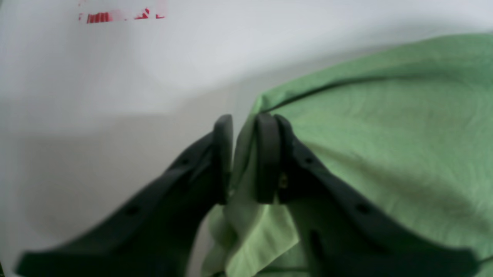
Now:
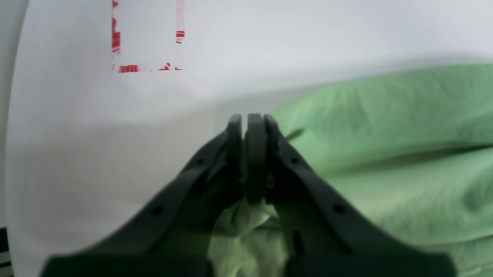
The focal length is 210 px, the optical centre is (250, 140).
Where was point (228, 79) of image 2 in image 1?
[223, 28]
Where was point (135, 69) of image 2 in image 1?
[107, 18]
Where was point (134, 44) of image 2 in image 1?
out of view
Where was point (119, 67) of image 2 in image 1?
[87, 16]
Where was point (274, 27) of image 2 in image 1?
out of view
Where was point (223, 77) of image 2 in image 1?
[216, 26]
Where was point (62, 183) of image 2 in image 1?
[32, 161]
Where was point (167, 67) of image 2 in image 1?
[145, 14]
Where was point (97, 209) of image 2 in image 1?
[72, 191]
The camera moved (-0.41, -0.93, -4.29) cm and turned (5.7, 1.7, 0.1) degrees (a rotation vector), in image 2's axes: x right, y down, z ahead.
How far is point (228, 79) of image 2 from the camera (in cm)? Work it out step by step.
In image 1: (223, 28)
Lens distortion: small
Corrected for the turn = (223, 28) rotated by (-5.7, -1.7, -0.1) degrees = (218, 53)
Disparity in y = 53 - 79 = -26 px
Pixels from centre = 53 - 140 = -87 px
Depth = (focal length * move down - pixels from centre * move ahead) / disparity = (210 * (-0.93) - (-87) * (-4.29)) / (-26) = (-195.3 - 373.23) / (-26) = -568.53 / (-26) = 21.9 cm
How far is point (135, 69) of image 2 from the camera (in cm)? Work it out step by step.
In image 1: (107, 18)
Lens distortion: small
Corrected for the turn = (107, 18) rotated by (-5.7, -1.7, -0.1) degrees = (105, 43)
Disparity in x = 105 - 135 = -30 px
Pixels from centre = 105 - 250 = -145 px
Depth = (focal length * move right - pixels from centre * move ahead) / disparity = (210 * (-0.41) - (-145) * (-4.29)) / (-30) = (-86.1 - 622.05) / (-30) = -708.15 / (-30) = 23.6 cm
